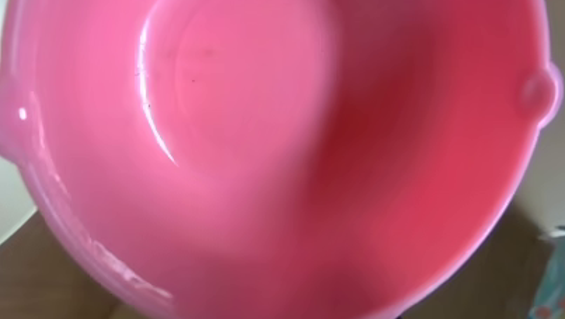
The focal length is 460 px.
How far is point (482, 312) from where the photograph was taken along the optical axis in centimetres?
97.0

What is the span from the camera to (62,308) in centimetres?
69.2

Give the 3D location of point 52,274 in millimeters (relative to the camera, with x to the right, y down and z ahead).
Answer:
(-292, 147, 602)

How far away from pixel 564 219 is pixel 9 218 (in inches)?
38.21

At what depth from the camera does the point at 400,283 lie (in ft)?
0.26

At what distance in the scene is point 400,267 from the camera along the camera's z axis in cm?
8.1

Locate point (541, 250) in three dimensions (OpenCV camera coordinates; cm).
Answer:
(59.5, 20.9, 99.8)

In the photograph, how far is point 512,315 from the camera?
0.97 metres

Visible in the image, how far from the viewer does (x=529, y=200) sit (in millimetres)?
892

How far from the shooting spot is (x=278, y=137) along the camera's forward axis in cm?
9.5

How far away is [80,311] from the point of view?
0.77 m

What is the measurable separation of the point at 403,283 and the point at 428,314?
38.89 inches

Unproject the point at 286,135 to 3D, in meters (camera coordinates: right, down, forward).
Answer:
(0.001, -0.005, 0.095)

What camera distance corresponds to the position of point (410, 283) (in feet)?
0.26
